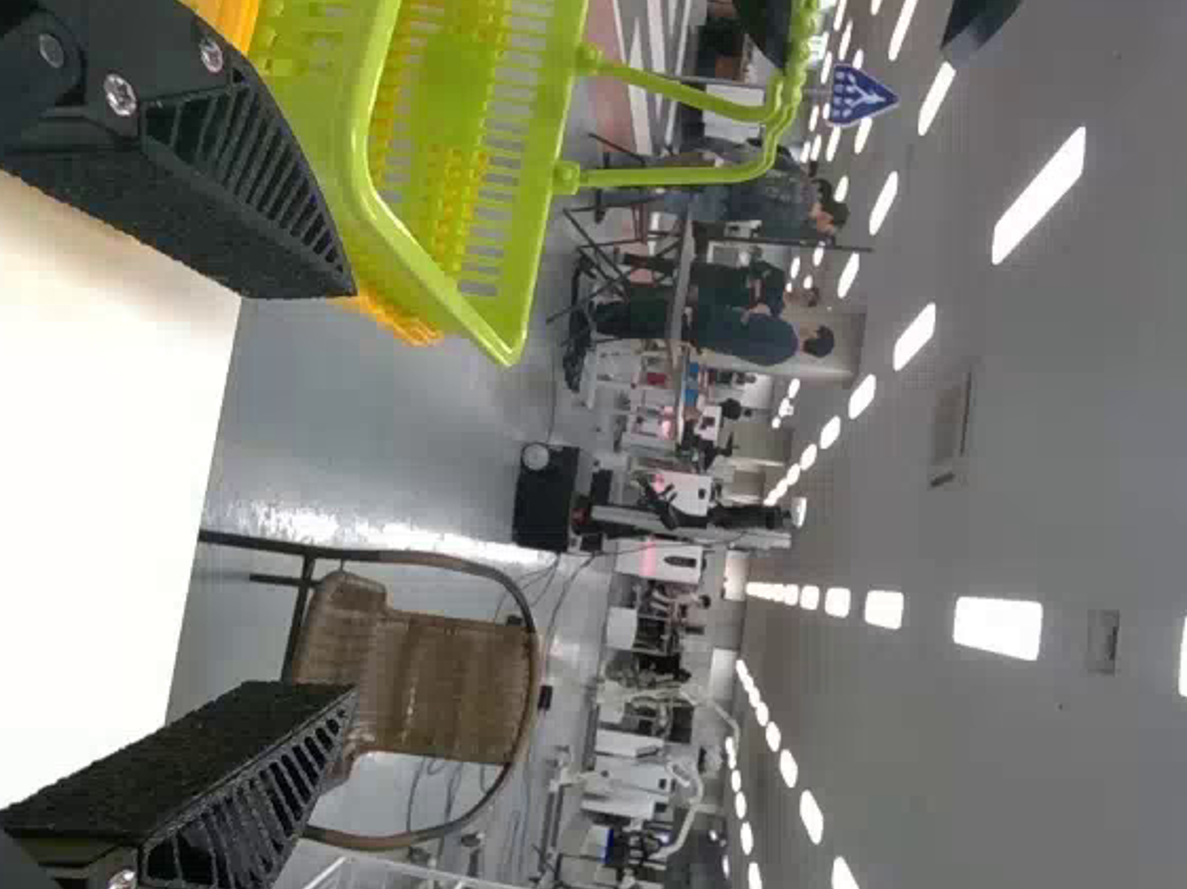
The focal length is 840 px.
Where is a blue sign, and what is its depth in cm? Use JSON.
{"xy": [857, 94], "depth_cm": 591.8}
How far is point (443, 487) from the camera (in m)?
3.376
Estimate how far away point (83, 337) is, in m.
0.505
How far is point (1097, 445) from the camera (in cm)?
367.5
